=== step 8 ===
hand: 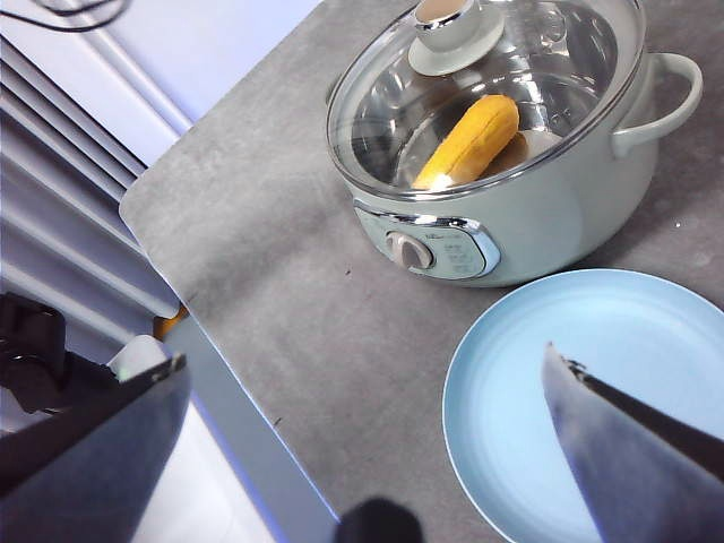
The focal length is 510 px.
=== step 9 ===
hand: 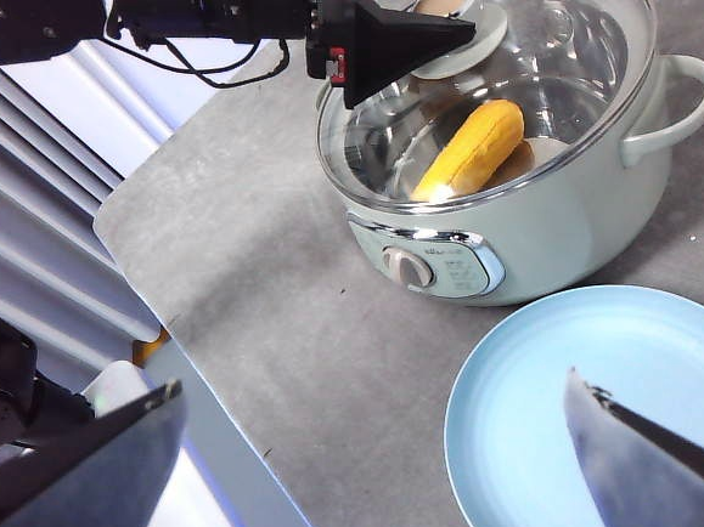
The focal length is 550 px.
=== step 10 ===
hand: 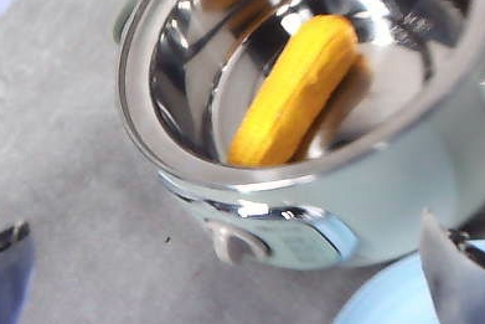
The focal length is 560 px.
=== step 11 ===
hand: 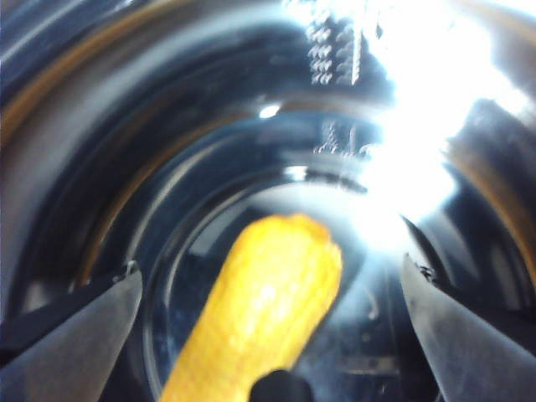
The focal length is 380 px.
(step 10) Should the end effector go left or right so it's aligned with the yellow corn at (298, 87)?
right
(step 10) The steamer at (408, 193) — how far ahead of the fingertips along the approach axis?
13.5cm
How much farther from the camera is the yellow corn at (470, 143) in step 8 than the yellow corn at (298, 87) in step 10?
6.2cm
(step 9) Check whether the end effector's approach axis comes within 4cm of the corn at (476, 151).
no
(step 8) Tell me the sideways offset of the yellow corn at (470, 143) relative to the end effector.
8.2cm to the right
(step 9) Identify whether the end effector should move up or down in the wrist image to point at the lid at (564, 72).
up
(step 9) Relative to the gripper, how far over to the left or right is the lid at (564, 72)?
15.1cm to the right
